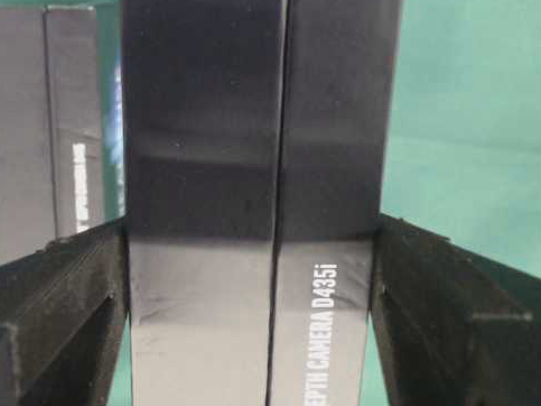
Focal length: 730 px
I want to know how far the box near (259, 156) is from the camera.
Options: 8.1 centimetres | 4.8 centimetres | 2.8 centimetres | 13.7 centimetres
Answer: 13.7 centimetres
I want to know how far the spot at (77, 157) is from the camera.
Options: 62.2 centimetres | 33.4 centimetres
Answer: 33.4 centimetres
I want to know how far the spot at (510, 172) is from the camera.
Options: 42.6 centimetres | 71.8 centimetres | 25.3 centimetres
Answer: 42.6 centimetres
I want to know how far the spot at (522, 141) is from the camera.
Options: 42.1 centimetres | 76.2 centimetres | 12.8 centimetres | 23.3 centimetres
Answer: 42.1 centimetres
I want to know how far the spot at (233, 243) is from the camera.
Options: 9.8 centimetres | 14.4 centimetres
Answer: 14.4 centimetres
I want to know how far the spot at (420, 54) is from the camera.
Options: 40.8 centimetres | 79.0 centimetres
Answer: 40.8 centimetres
